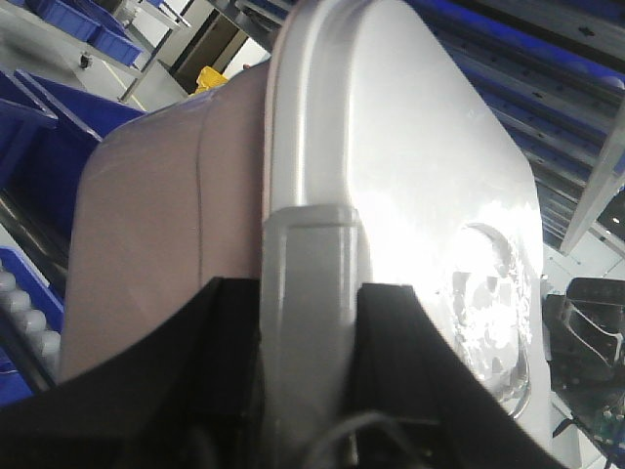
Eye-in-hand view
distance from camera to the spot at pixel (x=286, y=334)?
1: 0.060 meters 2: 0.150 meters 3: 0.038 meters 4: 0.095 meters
4
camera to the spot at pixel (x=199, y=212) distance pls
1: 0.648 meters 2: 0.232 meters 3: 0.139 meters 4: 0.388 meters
3
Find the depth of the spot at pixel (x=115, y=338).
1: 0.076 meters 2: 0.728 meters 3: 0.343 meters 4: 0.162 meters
4
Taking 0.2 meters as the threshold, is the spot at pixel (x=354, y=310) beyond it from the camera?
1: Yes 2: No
2
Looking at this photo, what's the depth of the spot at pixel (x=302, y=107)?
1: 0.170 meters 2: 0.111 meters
2
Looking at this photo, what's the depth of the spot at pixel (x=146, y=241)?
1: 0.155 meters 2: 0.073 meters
1
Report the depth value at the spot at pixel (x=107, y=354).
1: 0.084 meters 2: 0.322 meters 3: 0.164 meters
3
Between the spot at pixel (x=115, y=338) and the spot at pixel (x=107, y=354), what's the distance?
0.007 meters
